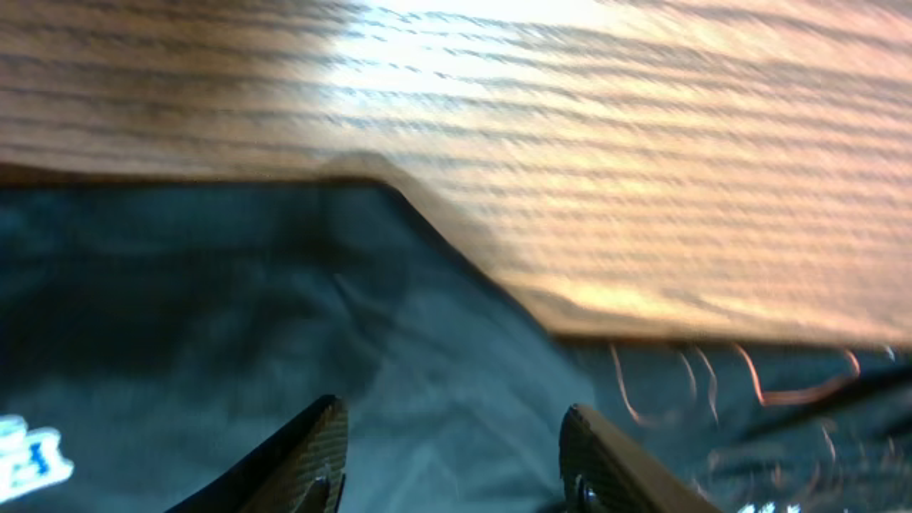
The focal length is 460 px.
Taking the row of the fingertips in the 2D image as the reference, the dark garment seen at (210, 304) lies above it.
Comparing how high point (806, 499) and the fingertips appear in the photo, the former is lower.
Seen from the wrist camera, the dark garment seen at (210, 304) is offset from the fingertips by 6.2 centimeters to the left.
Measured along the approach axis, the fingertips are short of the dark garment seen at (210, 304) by 2.9 centimeters.
